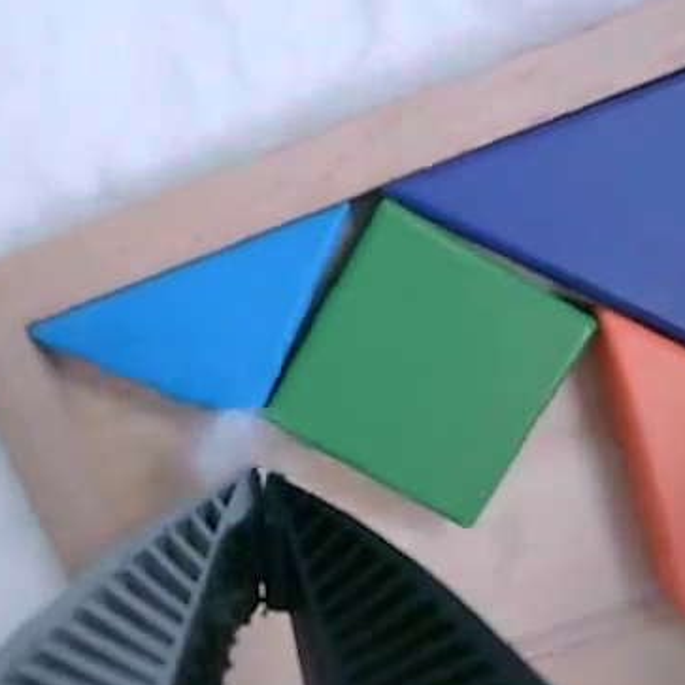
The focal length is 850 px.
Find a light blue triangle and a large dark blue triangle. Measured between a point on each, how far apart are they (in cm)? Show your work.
Light blue triangle: at (202, 316), depth ≈ 11.5 cm
Large dark blue triangle: at (623, 206), depth ≈ 11.4 cm
Gap across the image ≈ 5.8 cm
Depth gap = 11.5 − 11.4 = 0.1 cm
Straight-line distance = √(gap across the image² + depth gap²) = √(5.8² + 0.1²) = 5.8 cm
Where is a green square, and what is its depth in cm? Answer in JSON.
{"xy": [434, 357], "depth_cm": 11.6}
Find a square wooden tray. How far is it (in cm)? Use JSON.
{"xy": [350, 159], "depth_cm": 11.2}
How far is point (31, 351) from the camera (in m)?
0.117
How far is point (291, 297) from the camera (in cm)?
11.5
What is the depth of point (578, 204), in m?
0.114
